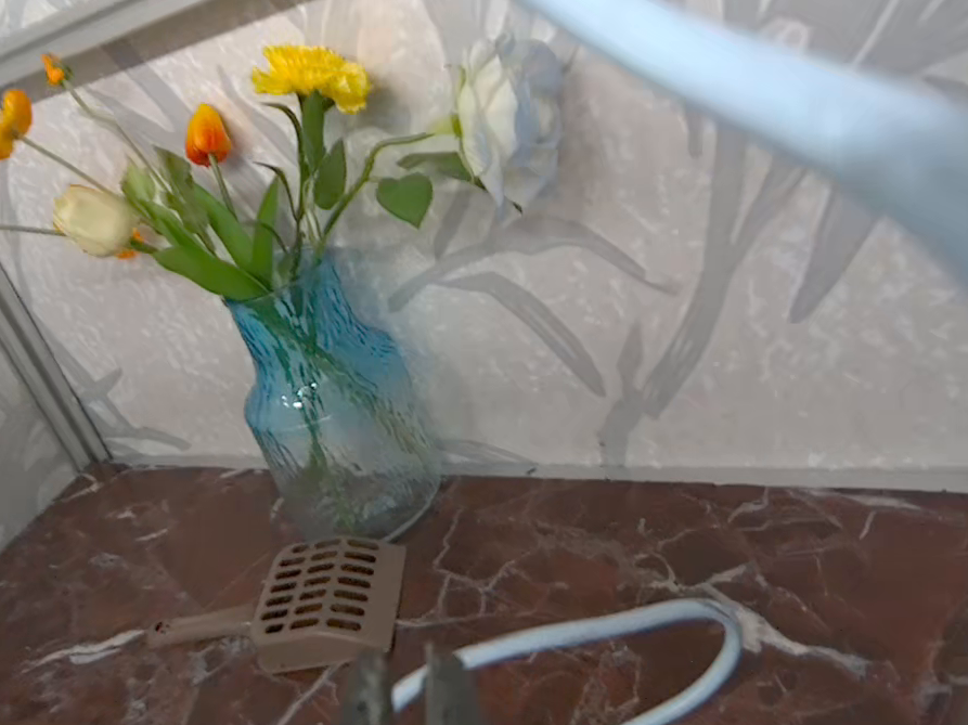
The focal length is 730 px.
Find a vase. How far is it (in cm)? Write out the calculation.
Pixel: (335, 422)
Edge pixels: (281, 289), (389, 538)
Size in the image = sqrt((389 - 281)^2 + (538 - 289)^2) = 271 px
Physical size ≈ 18.9 cm
Depth = focal length * physical size / size in the image = 730 * 18.9 / 271 = 50.9 cm
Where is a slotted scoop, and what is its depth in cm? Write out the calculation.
Pixel: (321, 617)
Edge pixels: (270, 566), (287, 670)
Size in the image = sqrt((287 - 270)^2 + (670 - 566)^2) = 105 px
Physical size ≈ 6.9 cm
Depth = focal length * physical size / size in the image = 730 * 6.9 / 105 = 48.0 cm
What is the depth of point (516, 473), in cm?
56.9
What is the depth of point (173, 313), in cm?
69.1
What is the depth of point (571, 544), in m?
0.477
